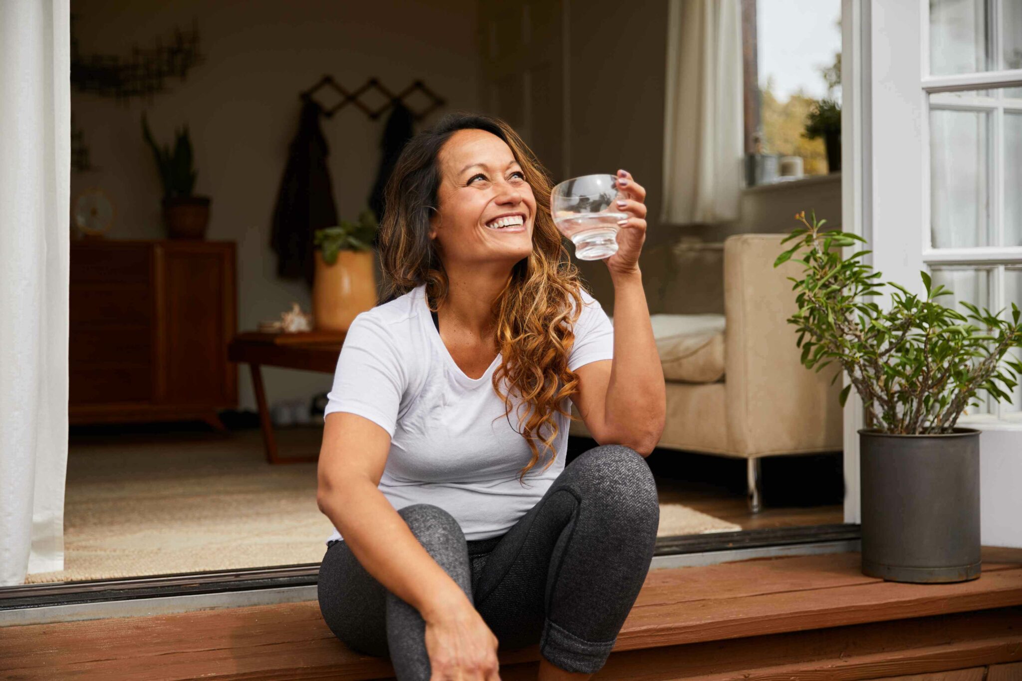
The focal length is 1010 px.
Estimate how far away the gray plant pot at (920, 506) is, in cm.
204.7
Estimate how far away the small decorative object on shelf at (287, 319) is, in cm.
390.0
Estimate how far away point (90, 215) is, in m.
5.324
